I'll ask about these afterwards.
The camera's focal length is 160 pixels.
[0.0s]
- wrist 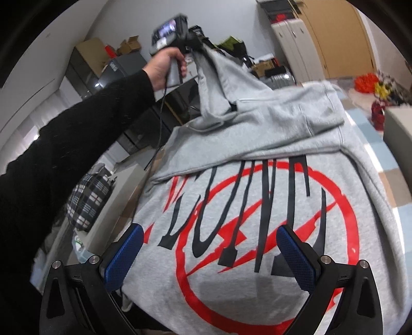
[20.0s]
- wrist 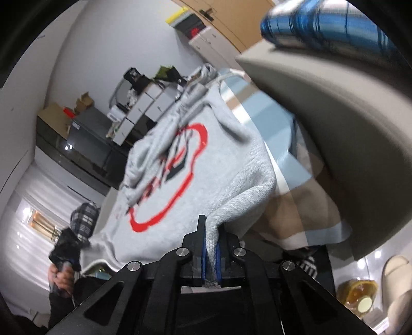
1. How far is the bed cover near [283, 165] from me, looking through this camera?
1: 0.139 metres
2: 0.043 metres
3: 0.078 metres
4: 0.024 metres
1
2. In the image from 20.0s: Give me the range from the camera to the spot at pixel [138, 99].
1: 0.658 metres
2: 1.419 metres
2
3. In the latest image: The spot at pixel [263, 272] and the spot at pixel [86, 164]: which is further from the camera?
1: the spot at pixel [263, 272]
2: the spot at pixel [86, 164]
2
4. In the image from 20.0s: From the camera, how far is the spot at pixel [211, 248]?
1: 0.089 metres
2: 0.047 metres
1
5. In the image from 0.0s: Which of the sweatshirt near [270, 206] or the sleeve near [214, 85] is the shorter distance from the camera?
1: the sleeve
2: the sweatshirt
2
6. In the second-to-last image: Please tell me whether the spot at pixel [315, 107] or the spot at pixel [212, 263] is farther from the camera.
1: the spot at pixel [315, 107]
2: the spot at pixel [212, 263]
1
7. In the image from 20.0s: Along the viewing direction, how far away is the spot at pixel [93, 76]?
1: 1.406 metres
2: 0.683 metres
1
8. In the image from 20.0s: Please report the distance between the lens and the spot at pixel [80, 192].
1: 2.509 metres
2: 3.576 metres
1
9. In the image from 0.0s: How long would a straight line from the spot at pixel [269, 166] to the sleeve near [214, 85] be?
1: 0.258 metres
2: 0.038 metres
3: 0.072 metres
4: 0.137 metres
1
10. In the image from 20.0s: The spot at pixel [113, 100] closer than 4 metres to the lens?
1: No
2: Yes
2
